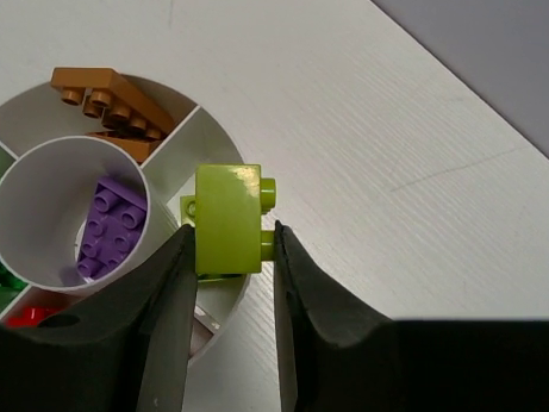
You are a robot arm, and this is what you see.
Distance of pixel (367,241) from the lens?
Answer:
12.0 in
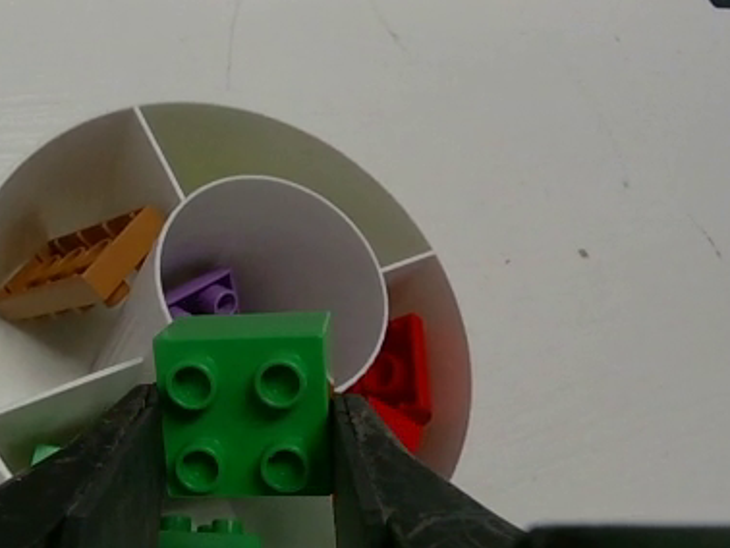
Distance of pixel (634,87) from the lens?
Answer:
21.1 in
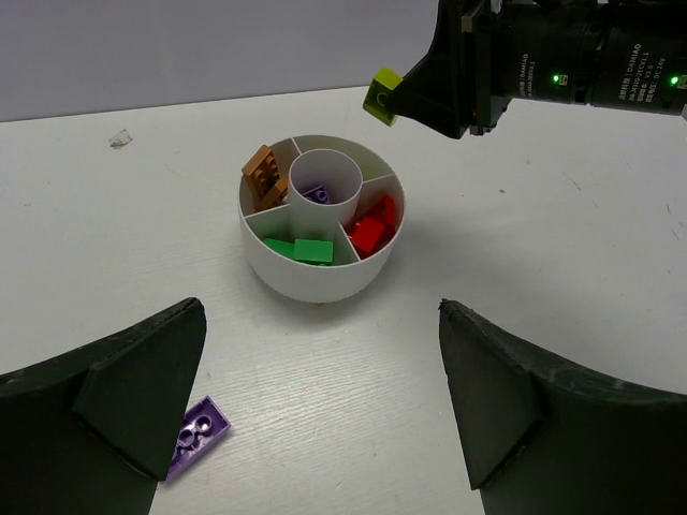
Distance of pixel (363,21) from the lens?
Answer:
20.4 in
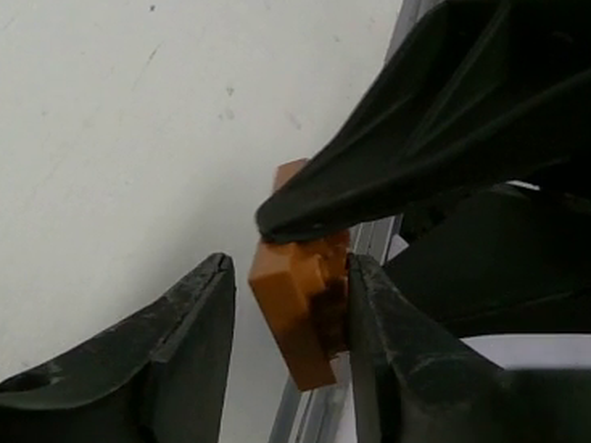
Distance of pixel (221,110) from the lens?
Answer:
14.5 in
